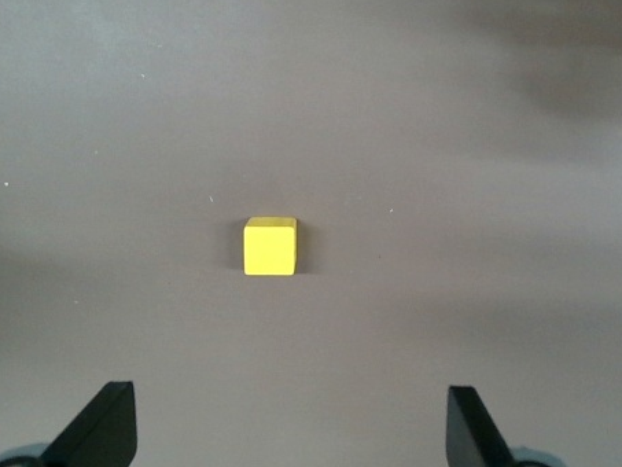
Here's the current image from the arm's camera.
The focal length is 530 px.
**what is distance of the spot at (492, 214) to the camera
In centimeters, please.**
About 55.6 centimeters.

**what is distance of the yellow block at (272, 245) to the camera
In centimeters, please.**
About 52.5 centimeters.

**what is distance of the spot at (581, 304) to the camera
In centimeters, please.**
About 57.3 centimeters.

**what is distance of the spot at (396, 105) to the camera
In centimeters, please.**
About 53.5 centimeters.

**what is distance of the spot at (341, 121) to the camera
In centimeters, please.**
About 54.3 centimeters.

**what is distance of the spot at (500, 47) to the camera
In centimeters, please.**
About 51.6 centimeters.

